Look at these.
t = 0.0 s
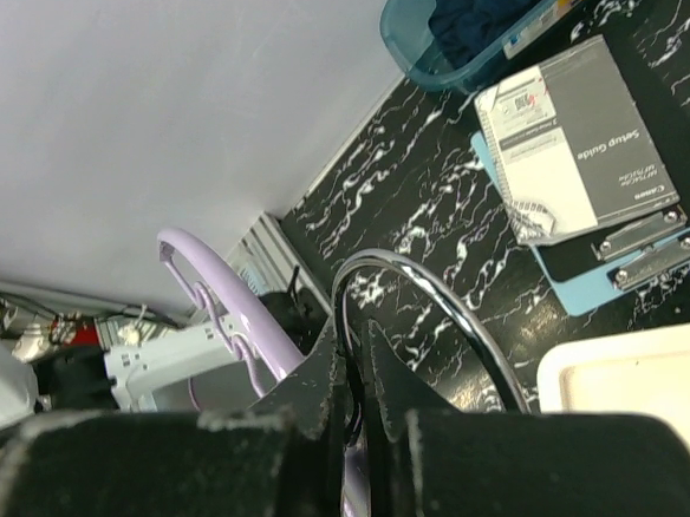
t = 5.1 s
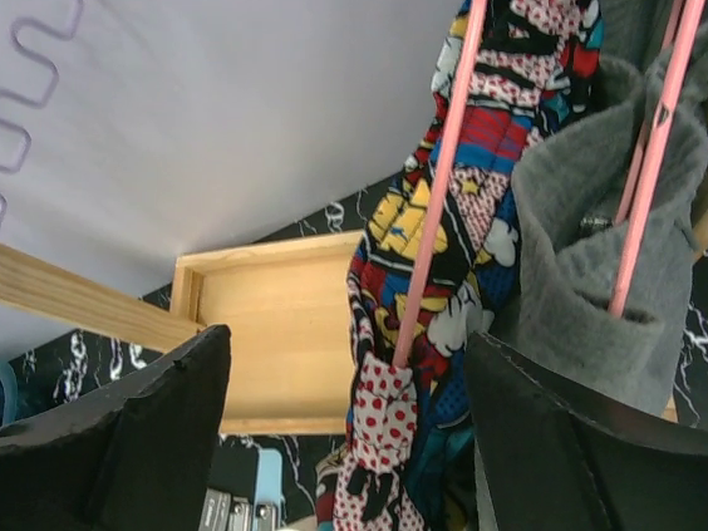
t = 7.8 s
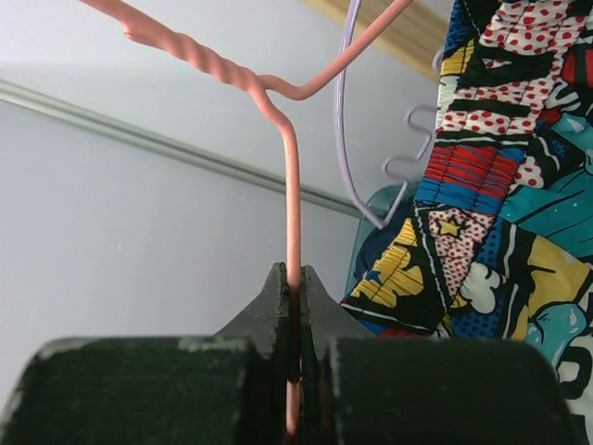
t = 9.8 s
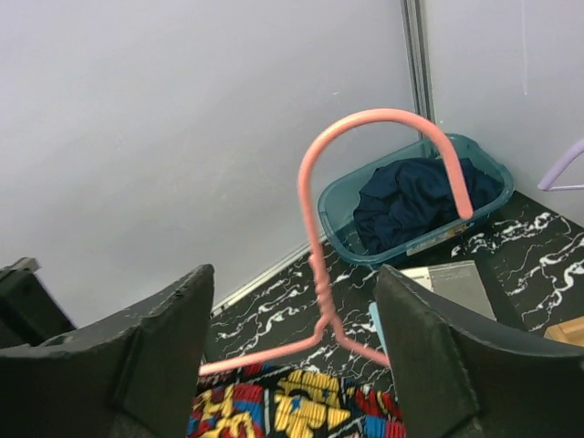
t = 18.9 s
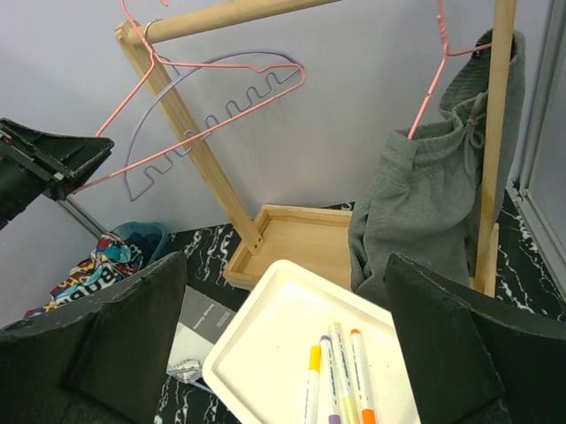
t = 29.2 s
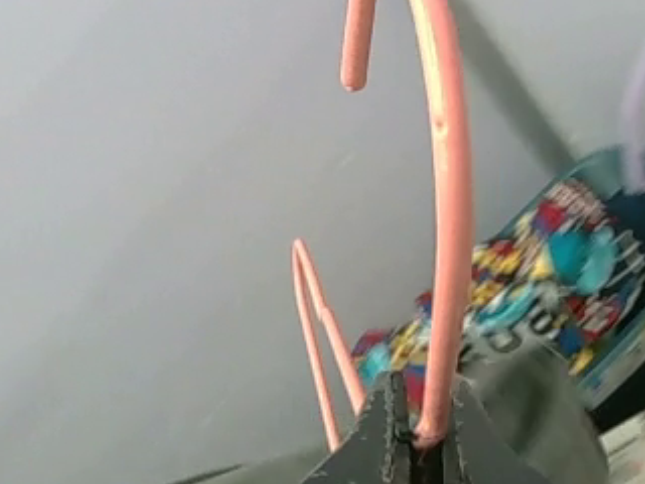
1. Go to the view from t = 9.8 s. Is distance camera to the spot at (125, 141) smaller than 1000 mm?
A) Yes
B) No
A
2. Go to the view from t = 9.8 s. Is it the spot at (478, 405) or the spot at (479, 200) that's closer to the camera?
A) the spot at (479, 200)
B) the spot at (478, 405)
B
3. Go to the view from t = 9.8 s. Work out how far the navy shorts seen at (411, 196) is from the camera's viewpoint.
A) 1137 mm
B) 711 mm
B
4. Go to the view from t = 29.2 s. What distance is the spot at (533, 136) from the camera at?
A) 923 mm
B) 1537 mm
A
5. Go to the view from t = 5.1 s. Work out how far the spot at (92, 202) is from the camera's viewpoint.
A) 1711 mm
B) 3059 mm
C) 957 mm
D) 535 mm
D
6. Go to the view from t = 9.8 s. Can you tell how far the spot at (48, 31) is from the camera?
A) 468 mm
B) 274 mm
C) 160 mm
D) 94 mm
A
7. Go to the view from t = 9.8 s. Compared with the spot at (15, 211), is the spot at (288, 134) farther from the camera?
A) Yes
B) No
A
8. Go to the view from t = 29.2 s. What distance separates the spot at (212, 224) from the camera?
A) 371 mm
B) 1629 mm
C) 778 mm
C
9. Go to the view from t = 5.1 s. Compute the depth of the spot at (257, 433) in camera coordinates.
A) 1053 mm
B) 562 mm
B
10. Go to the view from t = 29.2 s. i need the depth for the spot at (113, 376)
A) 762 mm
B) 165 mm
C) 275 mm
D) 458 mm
A
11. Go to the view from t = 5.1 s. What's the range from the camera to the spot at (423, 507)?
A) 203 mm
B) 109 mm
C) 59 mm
A
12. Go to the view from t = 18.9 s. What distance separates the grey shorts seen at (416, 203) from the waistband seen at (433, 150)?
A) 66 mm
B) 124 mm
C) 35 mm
A
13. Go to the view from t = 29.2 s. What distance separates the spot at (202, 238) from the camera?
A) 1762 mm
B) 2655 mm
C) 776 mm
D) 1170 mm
C
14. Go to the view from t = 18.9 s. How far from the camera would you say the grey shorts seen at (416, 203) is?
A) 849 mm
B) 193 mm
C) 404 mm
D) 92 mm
C
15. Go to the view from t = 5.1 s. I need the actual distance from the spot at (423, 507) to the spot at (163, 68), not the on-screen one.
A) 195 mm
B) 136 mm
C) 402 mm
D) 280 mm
C
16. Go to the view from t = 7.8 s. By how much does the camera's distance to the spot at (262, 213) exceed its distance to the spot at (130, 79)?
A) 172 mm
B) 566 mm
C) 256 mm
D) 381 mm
C
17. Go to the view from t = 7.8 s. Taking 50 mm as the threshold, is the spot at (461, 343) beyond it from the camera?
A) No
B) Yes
A
